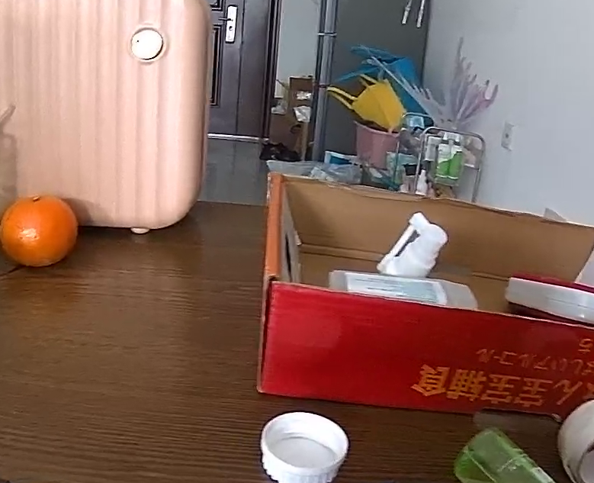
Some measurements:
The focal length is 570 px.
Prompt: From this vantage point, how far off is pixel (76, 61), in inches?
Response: ~17.2 inches.

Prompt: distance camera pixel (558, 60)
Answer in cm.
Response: ~154.0 centimetres.

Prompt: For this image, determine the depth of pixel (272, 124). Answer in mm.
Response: ~4586 millimetres.

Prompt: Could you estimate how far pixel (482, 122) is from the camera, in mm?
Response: ~2139 millimetres.

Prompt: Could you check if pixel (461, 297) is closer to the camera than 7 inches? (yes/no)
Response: No.

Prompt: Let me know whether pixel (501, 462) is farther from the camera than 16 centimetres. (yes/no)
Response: Yes.

